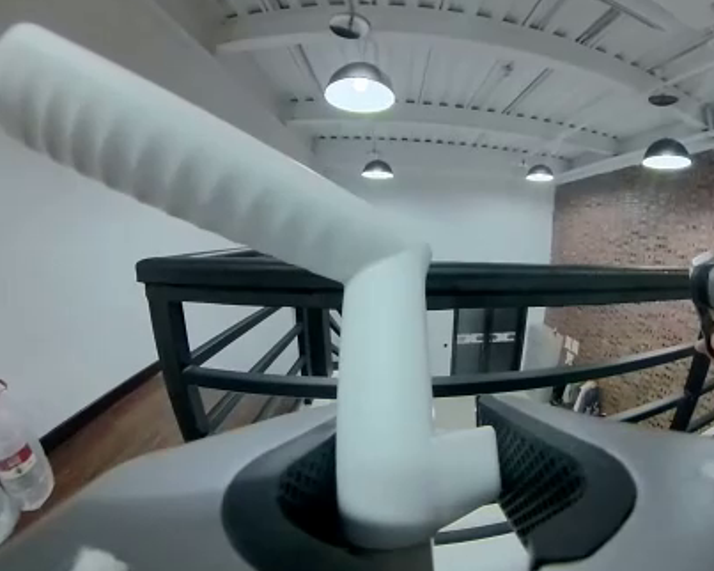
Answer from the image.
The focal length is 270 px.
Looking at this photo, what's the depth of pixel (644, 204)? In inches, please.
100.1in.
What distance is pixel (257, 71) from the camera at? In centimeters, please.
263.9cm.
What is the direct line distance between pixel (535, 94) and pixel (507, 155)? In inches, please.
91.2in.
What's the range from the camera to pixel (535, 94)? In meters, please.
2.486m.
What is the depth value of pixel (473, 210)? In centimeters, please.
502.0cm.
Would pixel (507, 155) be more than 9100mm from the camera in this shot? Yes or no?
No.
